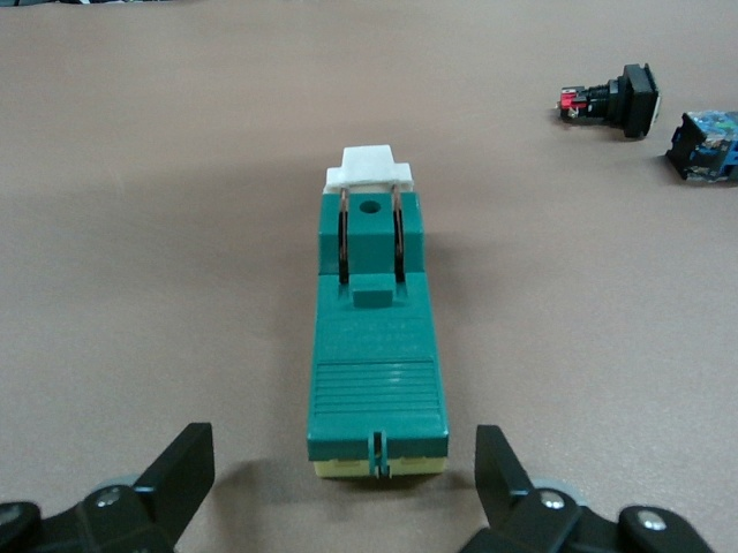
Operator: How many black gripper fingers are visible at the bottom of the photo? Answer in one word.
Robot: Two
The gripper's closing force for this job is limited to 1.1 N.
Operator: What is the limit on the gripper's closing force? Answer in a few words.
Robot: 1.1 N
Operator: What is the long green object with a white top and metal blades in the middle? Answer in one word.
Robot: Switch
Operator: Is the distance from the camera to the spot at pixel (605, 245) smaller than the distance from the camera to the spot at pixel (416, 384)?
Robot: nope
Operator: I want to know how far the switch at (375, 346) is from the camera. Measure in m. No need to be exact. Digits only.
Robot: 0.15
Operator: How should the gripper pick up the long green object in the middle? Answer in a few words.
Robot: Grip its green sides gently
